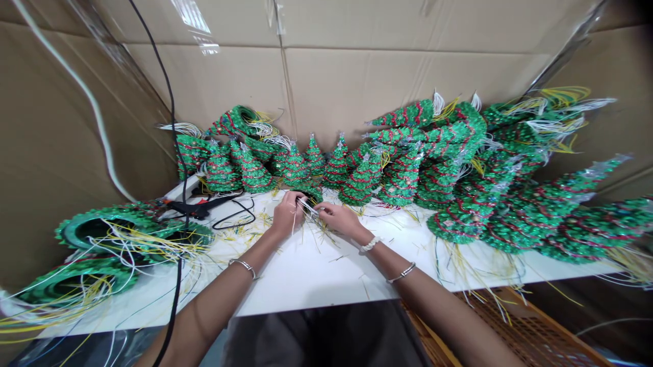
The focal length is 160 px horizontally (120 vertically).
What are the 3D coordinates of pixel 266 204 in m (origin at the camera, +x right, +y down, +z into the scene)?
(-0.173, 0.077, 0.474)

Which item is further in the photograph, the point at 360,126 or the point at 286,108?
the point at 360,126

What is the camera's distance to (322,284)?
28.9 centimetres

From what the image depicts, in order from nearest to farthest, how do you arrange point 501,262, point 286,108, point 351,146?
point 501,262 → point 286,108 → point 351,146

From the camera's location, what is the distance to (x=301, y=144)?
0.597 m

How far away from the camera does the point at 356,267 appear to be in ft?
1.036

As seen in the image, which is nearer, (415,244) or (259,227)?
(415,244)

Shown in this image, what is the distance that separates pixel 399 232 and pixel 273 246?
0.297 m

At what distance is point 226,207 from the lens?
0.462m

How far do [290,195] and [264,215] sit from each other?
0.432 ft

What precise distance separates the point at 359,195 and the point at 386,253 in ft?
0.669

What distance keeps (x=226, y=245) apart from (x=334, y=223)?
0.821ft

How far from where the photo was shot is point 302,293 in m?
0.275

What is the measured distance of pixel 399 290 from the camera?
0.855 feet

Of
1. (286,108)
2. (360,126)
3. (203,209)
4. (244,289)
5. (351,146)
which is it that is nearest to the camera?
(244,289)

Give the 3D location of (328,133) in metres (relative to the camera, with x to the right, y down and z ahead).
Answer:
(0.014, -0.245, 0.577)

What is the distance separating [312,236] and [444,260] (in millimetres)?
282

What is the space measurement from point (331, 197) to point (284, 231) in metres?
0.213

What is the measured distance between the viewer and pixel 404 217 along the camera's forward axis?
0.429m

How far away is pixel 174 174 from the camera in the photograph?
1.607 feet

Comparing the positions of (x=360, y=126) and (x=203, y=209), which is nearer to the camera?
(x=203, y=209)

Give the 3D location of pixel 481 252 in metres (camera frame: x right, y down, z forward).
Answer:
(0.338, 0.195, 0.345)

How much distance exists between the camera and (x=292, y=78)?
0.433 meters
